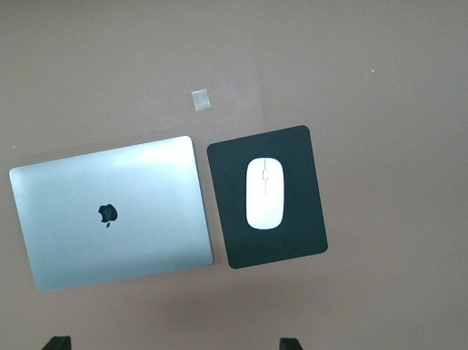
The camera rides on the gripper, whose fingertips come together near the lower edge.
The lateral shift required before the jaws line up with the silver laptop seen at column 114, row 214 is 12.6 centimetres to the left.
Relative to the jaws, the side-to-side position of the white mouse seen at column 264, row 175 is 11.5 centimetres to the right.
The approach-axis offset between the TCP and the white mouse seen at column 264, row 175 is 40.2 centimetres.
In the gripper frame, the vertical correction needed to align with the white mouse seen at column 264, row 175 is 8.7 centimetres up.
